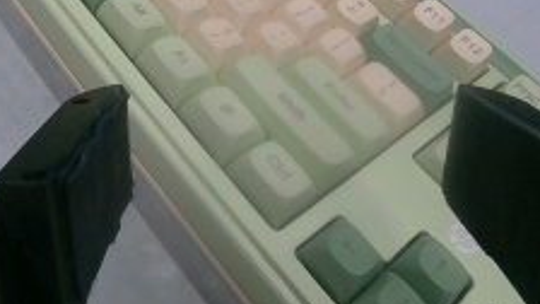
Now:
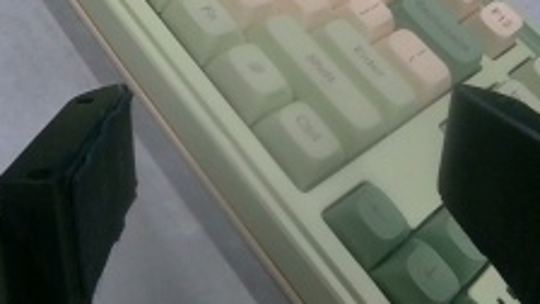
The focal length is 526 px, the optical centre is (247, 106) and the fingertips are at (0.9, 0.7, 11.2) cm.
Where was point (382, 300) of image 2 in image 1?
out of view
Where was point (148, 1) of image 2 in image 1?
[121, 47]
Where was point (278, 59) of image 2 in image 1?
[249, 99]
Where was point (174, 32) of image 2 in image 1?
[148, 77]
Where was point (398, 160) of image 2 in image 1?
[371, 193]
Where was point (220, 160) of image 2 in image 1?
[194, 202]
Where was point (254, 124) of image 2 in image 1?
[226, 165]
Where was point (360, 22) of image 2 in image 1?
[331, 58]
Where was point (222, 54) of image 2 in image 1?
[194, 97]
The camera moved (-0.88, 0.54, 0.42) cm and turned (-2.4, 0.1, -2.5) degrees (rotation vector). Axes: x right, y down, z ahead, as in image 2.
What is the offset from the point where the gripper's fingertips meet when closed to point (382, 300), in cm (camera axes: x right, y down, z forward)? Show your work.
Same point in image 1: out of view, so can't triangulate
Estimated depth ≈ 13.0 cm
Right of the camera = (x - centre x) * depth / focal length = (382 - 247) * 13.0 / 526 = 3.3 cm
Down from the camera = (y - centre y) * depth / focal length = (300 - 106) * 13.0 / 526 = 4.8 cm
Offset = (right, down, depth) - fingertips = (3.3, 4.8, 13.0) - (0.9, 0.7, 11.2) = (2.4, 4.1, 1.8) cm
Would closing now pinch that exact spot? no
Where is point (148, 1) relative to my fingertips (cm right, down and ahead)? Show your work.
Same point in image 1: (121, 47)
Lens distortion: small
Corrected for the turn = (121, 47) rotated by (2.4, -0.1, 2.5) degrees = (122, 19)
Disparity in x = 122 - 148 = -26 px
Pixels from centre = 122 - 247 = -125 px
Depth = (focal length * move right - pixels from centre * move ahead) / disparity = (526 * (-0.88) - (-125) * 0.42) / (-26) = (-462.88 - (-52.5)) / (-26) = -410.38 / (-26) = 15.8 cm
Right of the camera = (x - centre x) * depth / focal length = (148 - 247) * 15.8 / 526 = -3.0 cm
Down from the camera = (y - centre y) * depth / focal length = (1 - 106) * 15.8 / 526 = -3.2 cm
Offset = (right, down, depth) - fingertips = (-3.0, -3.2, 15.8) - (0.9, 0.7, 11.2) = (-3.9, -3.9, 4.6) cm
Would closing now pinch that exact spot? no
